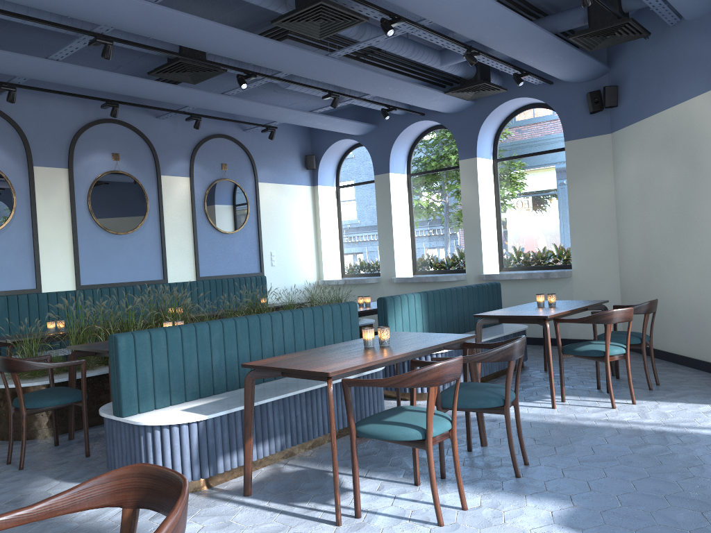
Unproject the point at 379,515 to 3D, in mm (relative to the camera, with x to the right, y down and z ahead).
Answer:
(122, 1266, 3124)

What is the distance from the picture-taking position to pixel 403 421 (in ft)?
10.1

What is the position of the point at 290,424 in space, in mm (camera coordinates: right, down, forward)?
(-436, 1061, 4137)

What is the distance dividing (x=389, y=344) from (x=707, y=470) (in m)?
1.93

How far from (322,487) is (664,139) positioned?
5.24 metres

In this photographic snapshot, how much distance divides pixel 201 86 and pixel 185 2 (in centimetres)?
280

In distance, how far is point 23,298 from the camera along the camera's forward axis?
7.20 metres

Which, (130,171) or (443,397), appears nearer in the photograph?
(443,397)

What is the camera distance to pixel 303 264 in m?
10.8

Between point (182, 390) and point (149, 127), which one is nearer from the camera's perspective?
point (182, 390)

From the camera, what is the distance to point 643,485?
331 centimetres

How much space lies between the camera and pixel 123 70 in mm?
7828

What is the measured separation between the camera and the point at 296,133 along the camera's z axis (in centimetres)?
1078

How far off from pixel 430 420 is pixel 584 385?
132 inches

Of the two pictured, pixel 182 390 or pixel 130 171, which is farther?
pixel 130 171

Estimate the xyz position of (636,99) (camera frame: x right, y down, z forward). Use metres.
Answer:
(3.20, -1.90, 7.01)

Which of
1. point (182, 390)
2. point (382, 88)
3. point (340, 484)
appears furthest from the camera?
point (382, 88)

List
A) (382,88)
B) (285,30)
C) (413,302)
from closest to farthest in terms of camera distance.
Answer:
(413,302) < (285,30) < (382,88)

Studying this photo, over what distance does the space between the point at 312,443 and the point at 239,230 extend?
19.3ft

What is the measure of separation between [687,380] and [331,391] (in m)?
4.17

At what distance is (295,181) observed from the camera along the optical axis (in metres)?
10.7

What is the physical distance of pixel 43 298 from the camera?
737cm

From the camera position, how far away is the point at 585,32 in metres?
6.02
